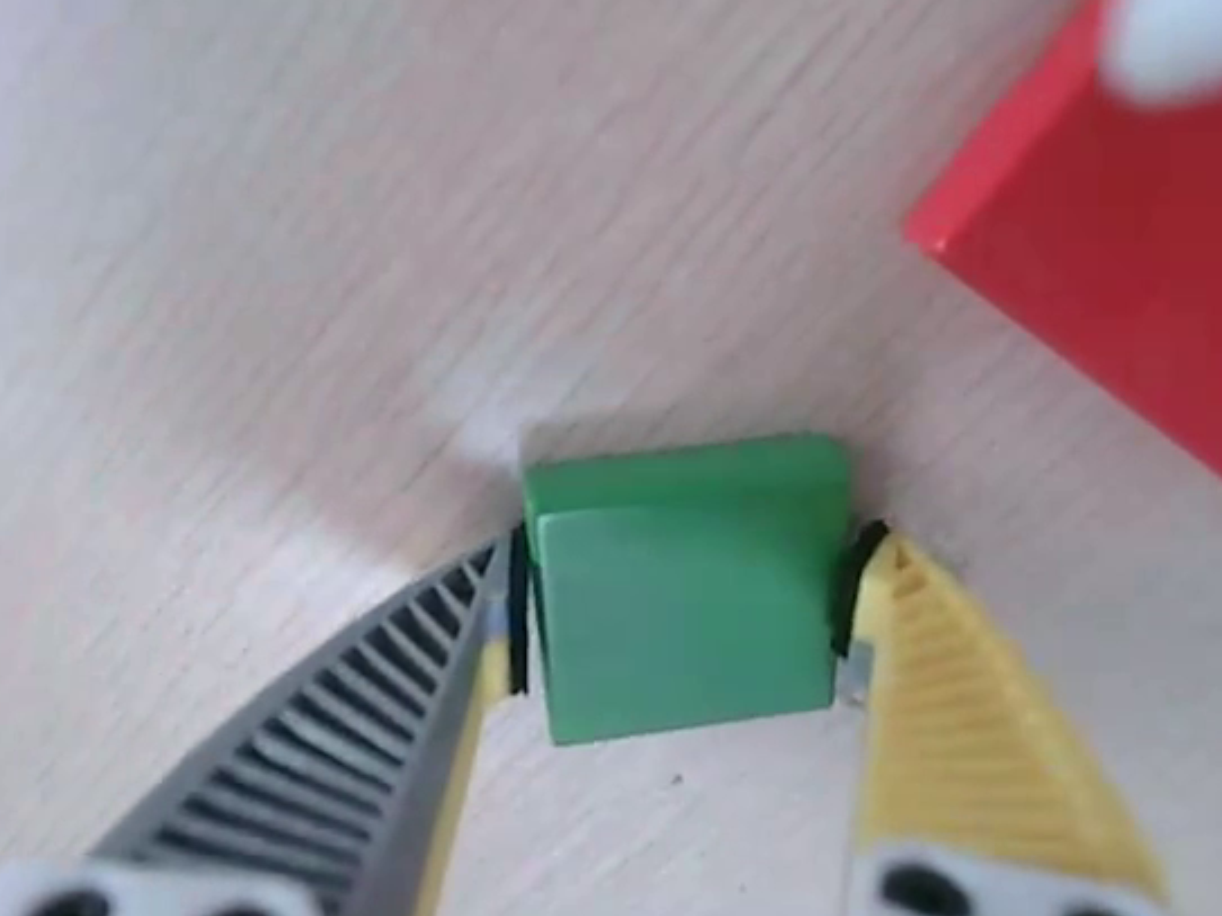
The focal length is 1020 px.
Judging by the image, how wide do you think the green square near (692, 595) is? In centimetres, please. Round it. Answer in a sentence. The true width of the green square near (692, 595) is 4 centimetres.
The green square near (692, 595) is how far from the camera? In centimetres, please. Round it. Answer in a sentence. The green square near (692, 595) lies at roughly 13 centimetres from the camera.
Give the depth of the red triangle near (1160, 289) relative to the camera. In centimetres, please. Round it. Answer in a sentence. The red triangle near (1160, 289) is at a depth of 11 centimetres.
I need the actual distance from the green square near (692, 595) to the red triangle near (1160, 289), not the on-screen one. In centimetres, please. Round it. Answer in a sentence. Measured point to point, the green square near (692, 595) and the red triangle near (1160, 289) are 6 centimetres apart.
